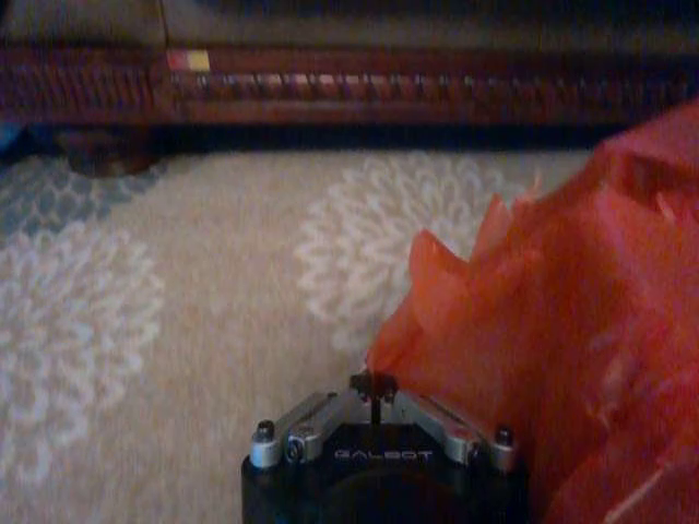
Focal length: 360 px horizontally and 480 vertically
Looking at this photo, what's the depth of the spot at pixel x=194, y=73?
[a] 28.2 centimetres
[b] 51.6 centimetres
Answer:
b
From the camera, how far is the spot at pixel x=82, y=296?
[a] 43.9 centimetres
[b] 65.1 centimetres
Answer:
a
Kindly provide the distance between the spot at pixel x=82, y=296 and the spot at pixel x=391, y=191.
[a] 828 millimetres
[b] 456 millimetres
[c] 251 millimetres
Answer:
b
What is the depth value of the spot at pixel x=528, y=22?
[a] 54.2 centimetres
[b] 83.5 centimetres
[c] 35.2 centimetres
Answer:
a
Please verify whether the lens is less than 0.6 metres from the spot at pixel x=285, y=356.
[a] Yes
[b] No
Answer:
a
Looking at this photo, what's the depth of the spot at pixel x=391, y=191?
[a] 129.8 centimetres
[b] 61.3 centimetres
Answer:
b
